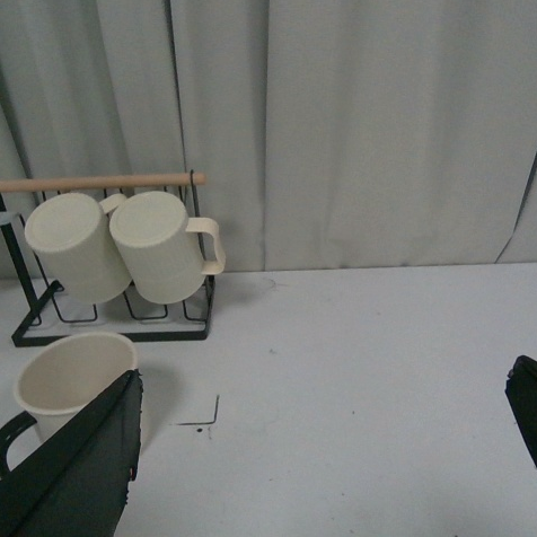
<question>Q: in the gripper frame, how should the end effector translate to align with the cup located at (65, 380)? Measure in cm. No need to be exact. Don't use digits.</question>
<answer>Left nineteen centimetres, down twenty-one centimetres.</answer>
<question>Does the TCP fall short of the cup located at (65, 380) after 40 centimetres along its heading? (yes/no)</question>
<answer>No.</answer>
